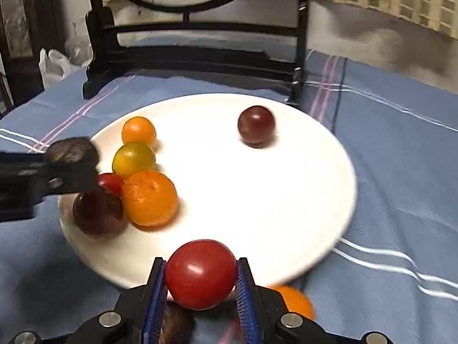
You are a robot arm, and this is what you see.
Q: If the image were rotated by two quarter turns, would the round orange citrus fruit near <136, 129> sit on the left or right? Format: JSON
A: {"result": "right"}
Q: With image x growing to the right, if the target is the round orange citrus fruit near <136, 129> and the gripper is at the dark red fruit near <255, 123>, is the error (target x minus gripper x) positive or negative? Format: JSON
A: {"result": "negative"}
